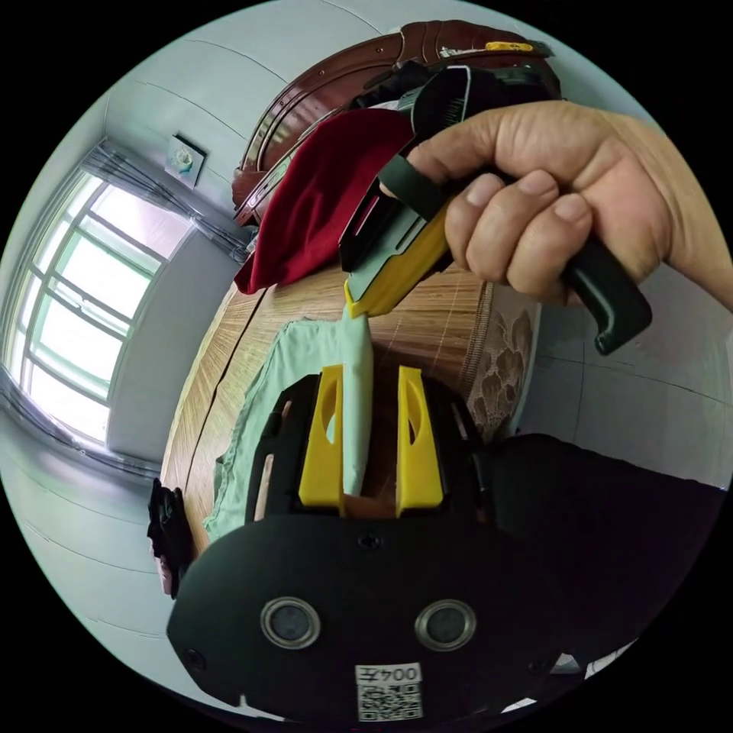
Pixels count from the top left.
**Question:** Tell me if the point at x=208, y=227 is nearer to the camera than 110 cm. Return a boolean.
**Answer:** False

**Question:** What's the camera depth reading for the point at x=508, y=359, in cm? Just the number.
**Answer:** 26.5

**Question:** Could you tell me how far apart the point at x=221, y=314 and the point at x=453, y=353 really are, in cm? Just the number.
**Answer:** 165.8

**Question:** So how far away from us is the point at x=324, y=250 in this picture, in cm? Just the number.
**Answer:** 45.7

**Question:** In terms of depth, which comes first from the camera: the point at x=203, y=466 or the point at x=221, y=314?
**Answer:** point at x=203, y=466

